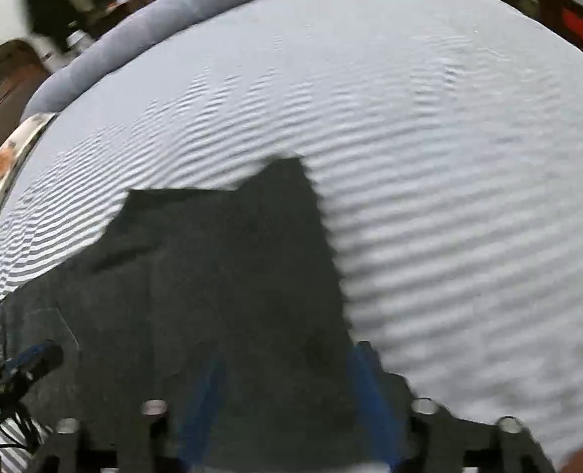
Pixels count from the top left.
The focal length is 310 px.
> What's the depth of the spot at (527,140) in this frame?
21.7 centimeters
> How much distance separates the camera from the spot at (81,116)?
68.1 centimeters
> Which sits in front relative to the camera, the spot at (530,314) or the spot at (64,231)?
The spot at (530,314)
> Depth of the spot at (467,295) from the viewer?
17.0 centimeters
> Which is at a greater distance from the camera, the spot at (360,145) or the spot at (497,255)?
The spot at (360,145)
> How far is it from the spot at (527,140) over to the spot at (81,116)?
97.4 centimeters
